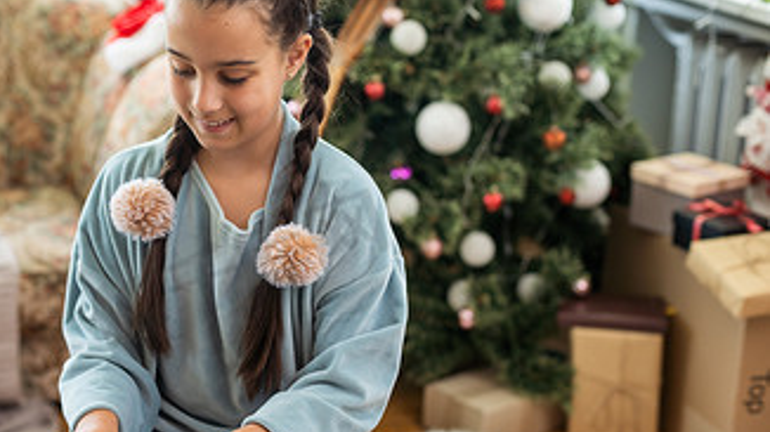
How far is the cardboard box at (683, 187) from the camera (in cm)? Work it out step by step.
Edges: (631, 184), (748, 184)
Real size ≈ 28.4 cm
Apparent size = 748 − 631 = 117 px
Focal length ≈ 1340 px
Distance from the camera = focal length × real size ÷ apparent size = 1340 × 28.4 ÷ 117 = 325.3 cm
